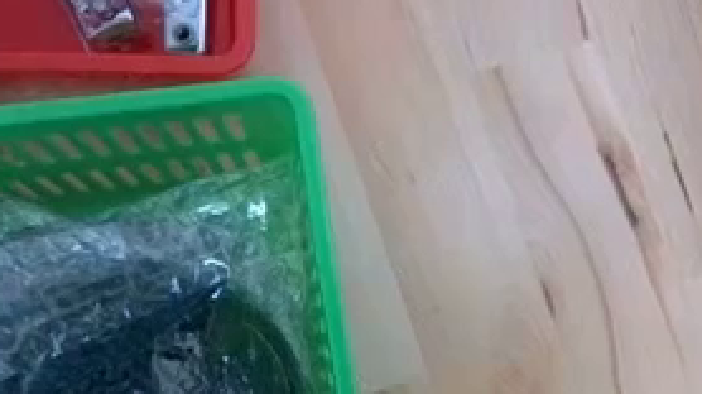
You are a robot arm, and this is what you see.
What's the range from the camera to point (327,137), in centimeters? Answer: 27.0 centimeters
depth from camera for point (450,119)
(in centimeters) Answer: 26.9 centimeters
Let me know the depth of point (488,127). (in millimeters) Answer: 268 millimeters
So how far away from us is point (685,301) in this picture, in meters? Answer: 0.257 meters
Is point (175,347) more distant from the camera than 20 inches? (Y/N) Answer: N
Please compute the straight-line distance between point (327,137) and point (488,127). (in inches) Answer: 2.0 inches
